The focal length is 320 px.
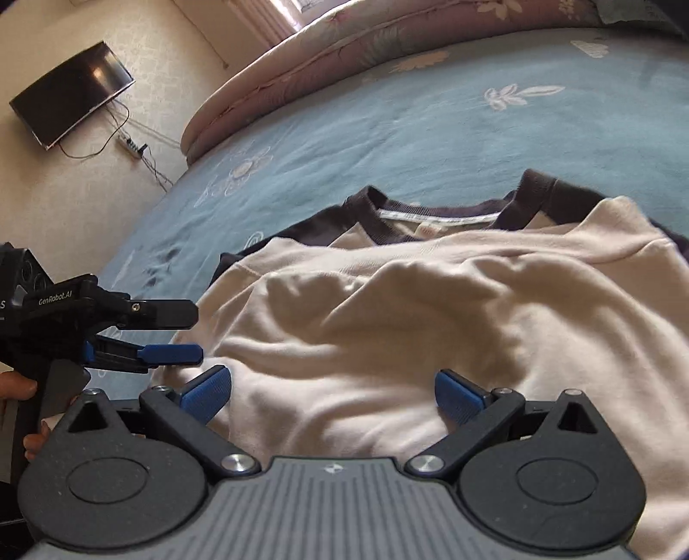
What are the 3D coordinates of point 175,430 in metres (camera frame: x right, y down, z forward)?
(-0.038, 0.033, 0.066)

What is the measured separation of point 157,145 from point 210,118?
786mm

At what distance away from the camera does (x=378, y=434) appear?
0.147 m

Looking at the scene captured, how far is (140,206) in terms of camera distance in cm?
156.0

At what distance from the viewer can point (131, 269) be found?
68.9cm

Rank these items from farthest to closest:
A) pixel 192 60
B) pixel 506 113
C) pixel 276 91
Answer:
pixel 192 60 → pixel 276 91 → pixel 506 113

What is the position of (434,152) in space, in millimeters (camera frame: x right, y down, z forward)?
(110, -155, 313)

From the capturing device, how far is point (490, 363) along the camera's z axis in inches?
5.50

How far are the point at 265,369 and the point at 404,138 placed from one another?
32.6 centimetres

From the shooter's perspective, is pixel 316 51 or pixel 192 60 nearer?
pixel 316 51

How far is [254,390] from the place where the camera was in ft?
0.662

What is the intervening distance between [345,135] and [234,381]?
1.341 ft

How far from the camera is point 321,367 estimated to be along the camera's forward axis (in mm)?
199

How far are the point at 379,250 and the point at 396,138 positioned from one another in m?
0.237

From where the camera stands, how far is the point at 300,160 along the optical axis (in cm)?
48.3

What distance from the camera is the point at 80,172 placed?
1.233m

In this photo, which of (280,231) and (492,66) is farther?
(492,66)

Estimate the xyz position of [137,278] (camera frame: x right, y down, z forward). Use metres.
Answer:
(-0.428, -0.038, 0.609)

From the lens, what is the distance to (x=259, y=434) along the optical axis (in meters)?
0.185

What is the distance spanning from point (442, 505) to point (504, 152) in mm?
307

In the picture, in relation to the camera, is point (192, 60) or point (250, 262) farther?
point (192, 60)

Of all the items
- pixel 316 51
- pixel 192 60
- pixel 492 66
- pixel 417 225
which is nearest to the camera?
pixel 417 225

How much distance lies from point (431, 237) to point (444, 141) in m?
0.171
